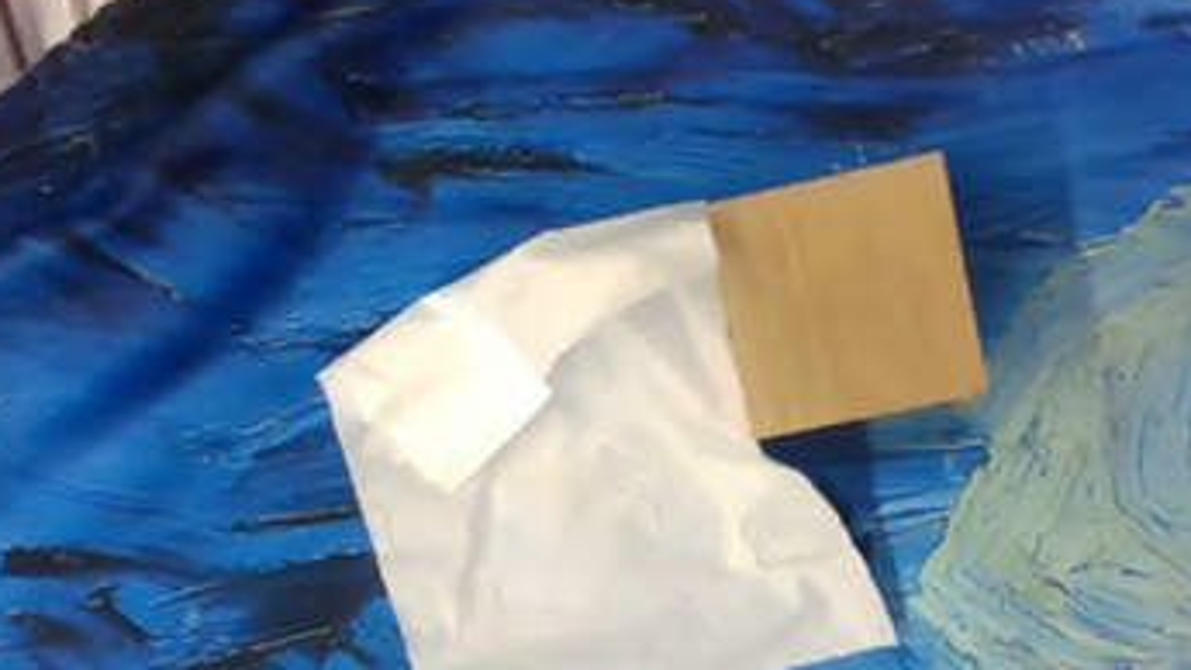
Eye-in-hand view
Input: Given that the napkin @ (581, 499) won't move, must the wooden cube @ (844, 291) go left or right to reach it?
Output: left
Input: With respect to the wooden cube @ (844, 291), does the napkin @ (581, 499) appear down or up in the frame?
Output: down
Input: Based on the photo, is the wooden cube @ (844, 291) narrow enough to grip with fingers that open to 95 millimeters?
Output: yes
